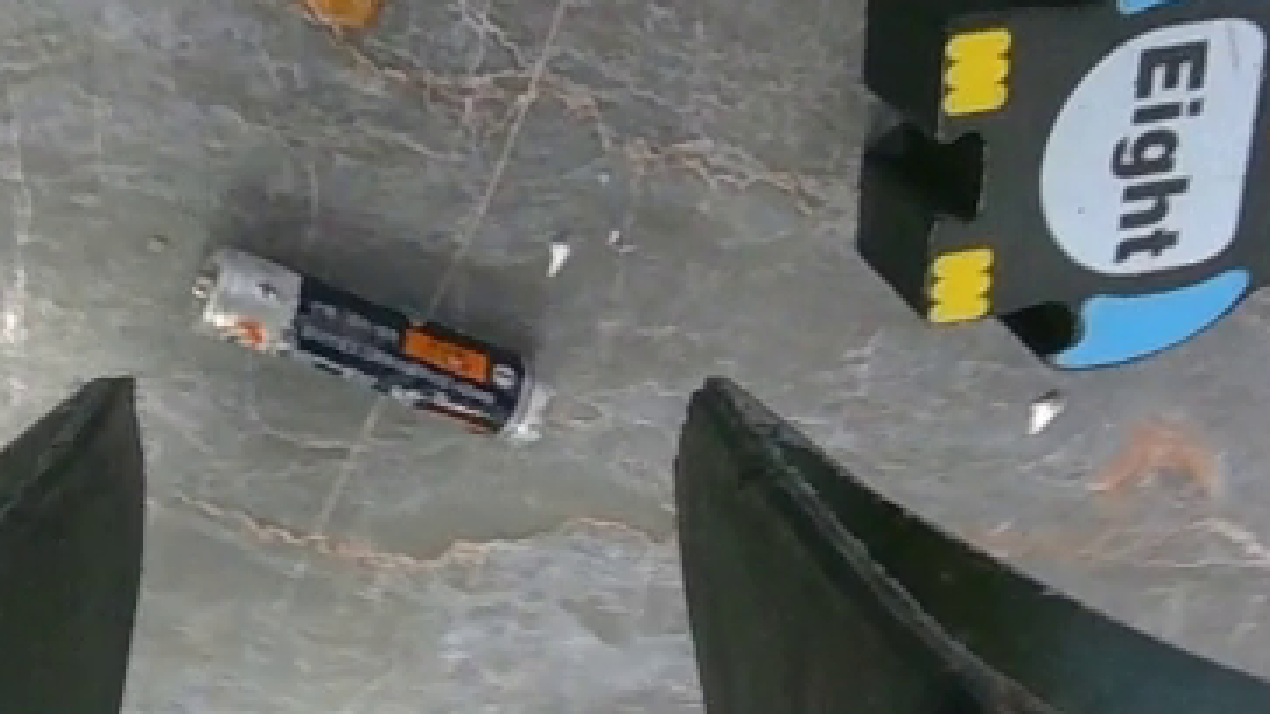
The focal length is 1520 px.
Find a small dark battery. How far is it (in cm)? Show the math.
Location: (376, 344)
Endpoints: (202, 282), (532, 408)
Size in pixels = √((532 − 202)² + (408 − 282)²) = 353 px
Real size ≈ 4.0 cm
Depth = focal length × real size / size in pixels = 1520 × 4.0 / 353 = 17.2 cm
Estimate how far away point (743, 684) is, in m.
0.117
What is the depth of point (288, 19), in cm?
15.9
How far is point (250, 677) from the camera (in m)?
0.195
